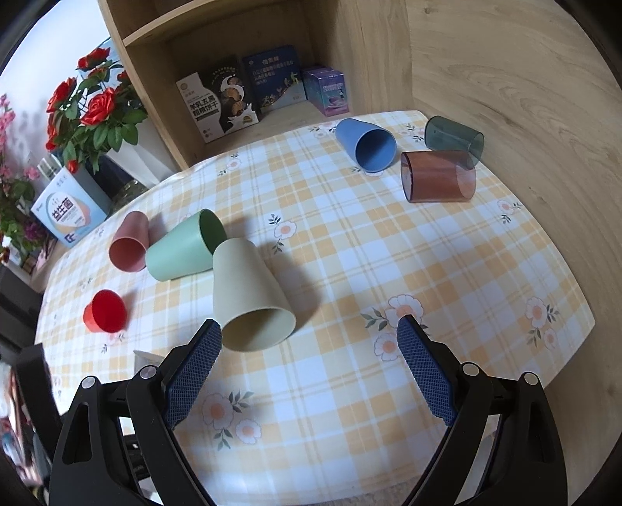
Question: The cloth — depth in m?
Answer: 0.180 meters

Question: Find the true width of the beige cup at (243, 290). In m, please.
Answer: 0.063 meters

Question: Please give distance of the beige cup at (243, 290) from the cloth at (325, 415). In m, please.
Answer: 0.132 meters

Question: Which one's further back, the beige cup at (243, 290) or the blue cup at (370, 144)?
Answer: the blue cup

